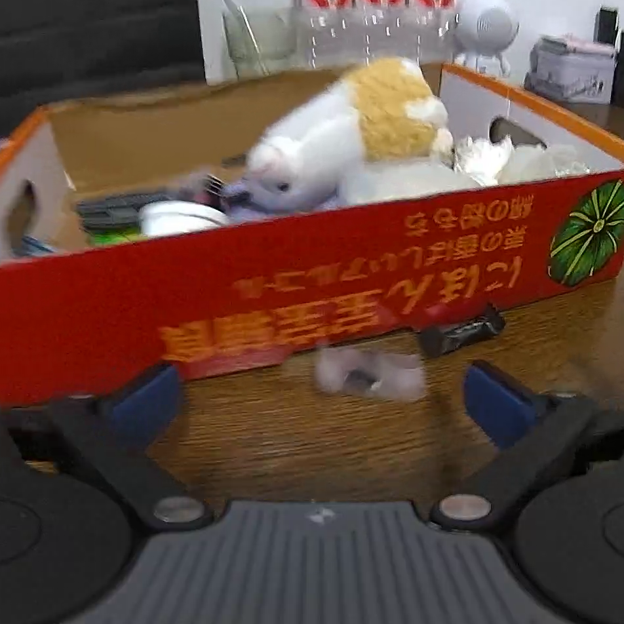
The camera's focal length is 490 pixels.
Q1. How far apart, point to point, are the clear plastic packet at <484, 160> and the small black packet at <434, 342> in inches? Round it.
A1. 6 inches

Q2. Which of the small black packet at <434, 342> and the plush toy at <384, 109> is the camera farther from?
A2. the plush toy

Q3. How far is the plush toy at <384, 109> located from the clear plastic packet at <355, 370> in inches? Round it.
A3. 6 inches

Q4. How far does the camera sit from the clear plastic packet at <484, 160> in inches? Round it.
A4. 12 inches

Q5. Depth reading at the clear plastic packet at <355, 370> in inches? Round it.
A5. 7 inches

